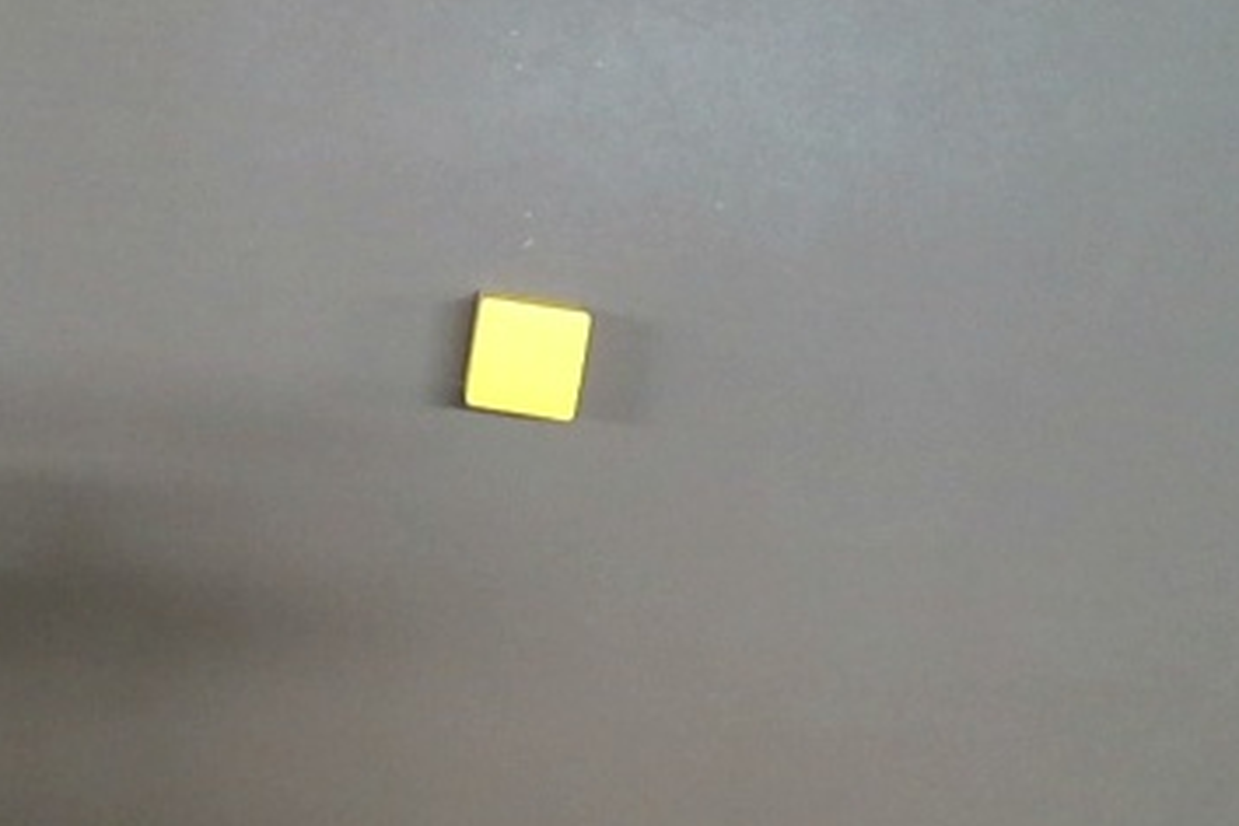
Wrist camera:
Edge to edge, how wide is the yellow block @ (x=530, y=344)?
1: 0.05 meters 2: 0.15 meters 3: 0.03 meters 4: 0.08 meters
1
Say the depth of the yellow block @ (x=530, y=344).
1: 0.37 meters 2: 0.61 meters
2
